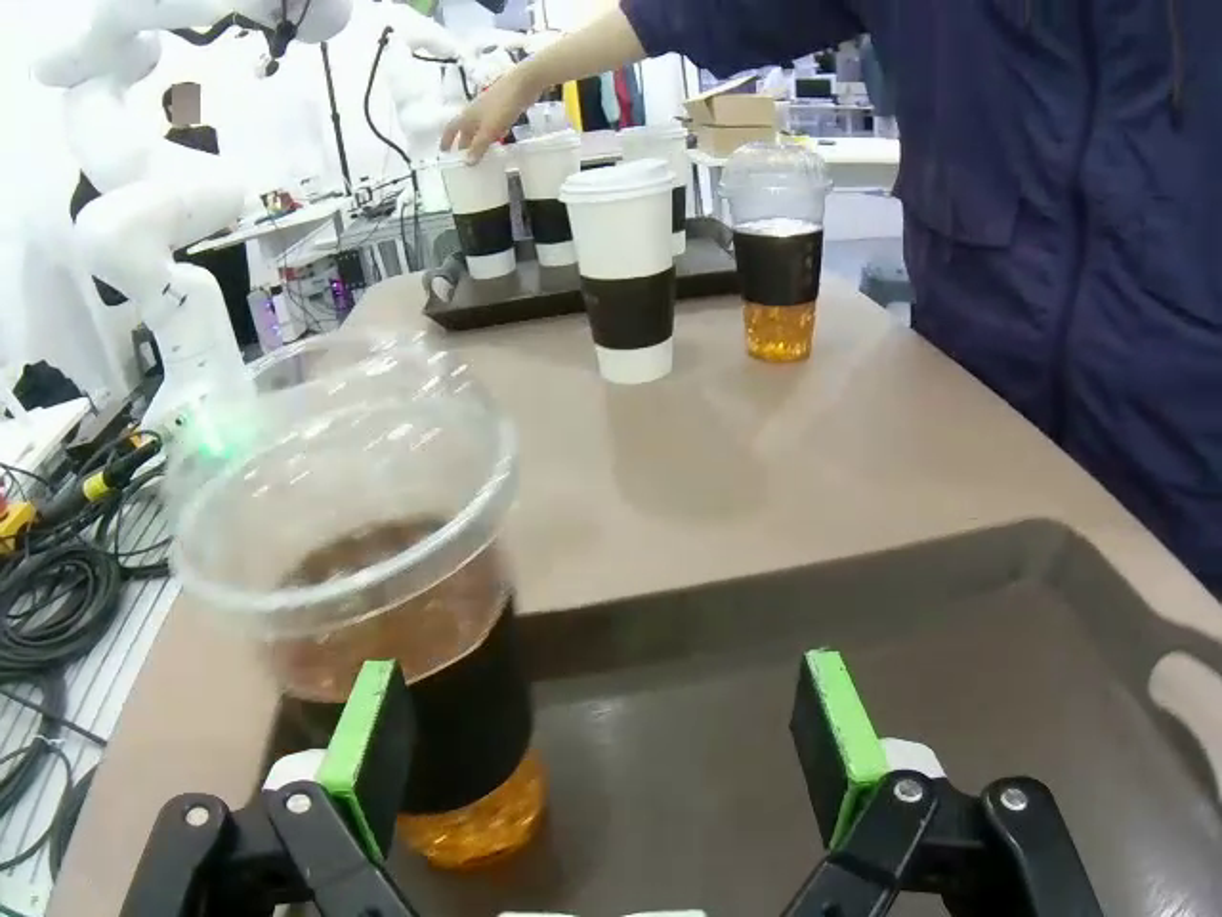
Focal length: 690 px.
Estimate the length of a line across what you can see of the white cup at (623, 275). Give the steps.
Physical size ~ 6.9 cm
Edges: (584, 283), (672, 266)
Size in the image = sqrt((672 - 584)**2 + (283 - 266)**2) = 90 px
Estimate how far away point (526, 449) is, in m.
0.480
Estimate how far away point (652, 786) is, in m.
0.248
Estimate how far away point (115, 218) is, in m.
0.630
